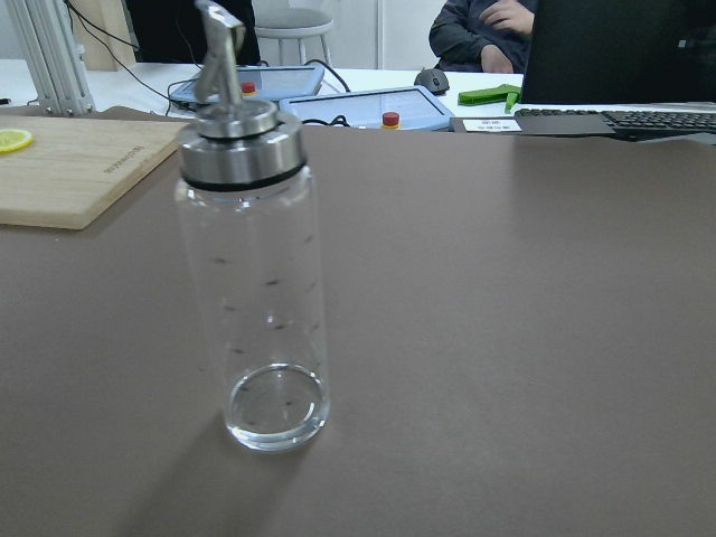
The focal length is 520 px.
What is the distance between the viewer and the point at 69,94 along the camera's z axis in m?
0.701

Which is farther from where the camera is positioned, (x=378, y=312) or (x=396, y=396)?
(x=378, y=312)

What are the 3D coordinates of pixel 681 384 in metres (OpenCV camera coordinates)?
(0.193, 0.070, 0.309)

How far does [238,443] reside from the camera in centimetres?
28.1

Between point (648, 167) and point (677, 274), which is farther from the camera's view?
point (648, 167)

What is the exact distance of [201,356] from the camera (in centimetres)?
33.6

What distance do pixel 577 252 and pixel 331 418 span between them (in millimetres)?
257

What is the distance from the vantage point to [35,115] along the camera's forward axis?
28.14 inches

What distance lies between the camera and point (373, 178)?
0.548 meters

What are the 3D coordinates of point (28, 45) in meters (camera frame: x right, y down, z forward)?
(-0.430, -0.288, 0.668)

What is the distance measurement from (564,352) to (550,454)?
0.265 ft

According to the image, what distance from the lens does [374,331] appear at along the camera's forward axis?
0.352 meters

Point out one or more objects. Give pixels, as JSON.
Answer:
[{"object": "clear glass bottle", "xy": [255, 291]}]

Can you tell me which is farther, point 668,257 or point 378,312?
point 668,257

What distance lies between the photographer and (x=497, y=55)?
4.821 feet

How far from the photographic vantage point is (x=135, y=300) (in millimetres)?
385

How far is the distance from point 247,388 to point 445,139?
18.44 inches

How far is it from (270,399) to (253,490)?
0.045m
